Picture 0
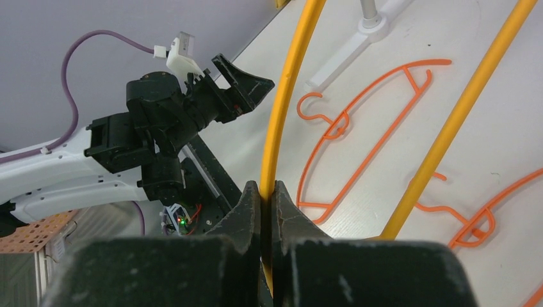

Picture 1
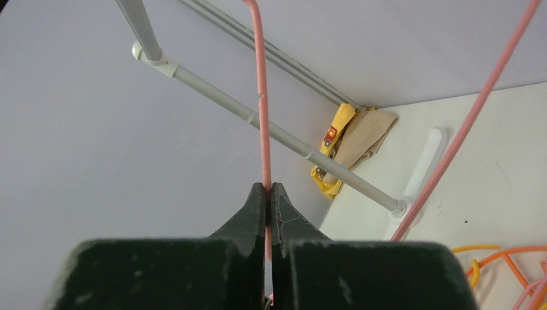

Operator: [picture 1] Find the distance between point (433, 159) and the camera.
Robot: Approximately 21.7 inches.
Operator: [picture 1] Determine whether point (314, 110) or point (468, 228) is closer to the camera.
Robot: Should be point (468, 228).
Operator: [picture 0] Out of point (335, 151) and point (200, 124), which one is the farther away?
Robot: Point (335, 151) is farther.
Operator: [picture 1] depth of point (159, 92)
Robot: Point (159, 92) sits about 28.5 inches away.
